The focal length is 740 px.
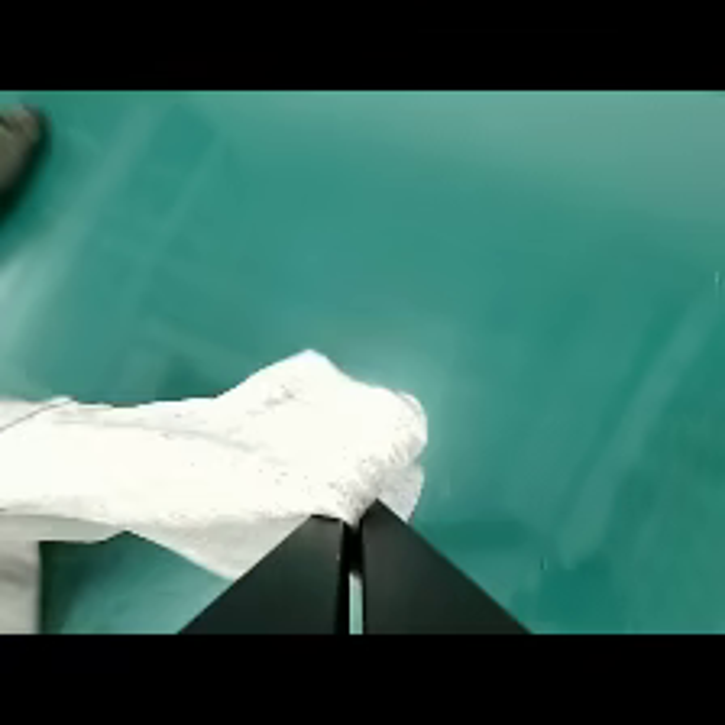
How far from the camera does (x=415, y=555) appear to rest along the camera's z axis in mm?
133

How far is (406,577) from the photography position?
0.124 meters

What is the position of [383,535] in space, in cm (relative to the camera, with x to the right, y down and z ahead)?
(1.3, 2.6, 14.3)

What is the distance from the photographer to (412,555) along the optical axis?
0.133 meters

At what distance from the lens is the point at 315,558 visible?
130mm

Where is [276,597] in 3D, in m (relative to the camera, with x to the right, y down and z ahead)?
(-0.006, 0.030, 0.115)

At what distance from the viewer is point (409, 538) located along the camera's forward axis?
0.141m

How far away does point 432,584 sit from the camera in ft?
0.396

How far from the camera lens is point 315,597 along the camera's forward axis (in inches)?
4.53

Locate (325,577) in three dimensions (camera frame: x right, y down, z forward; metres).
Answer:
(0.002, 0.029, 0.122)

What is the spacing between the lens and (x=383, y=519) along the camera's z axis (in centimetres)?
15.1

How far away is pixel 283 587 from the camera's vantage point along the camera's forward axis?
0.118 m
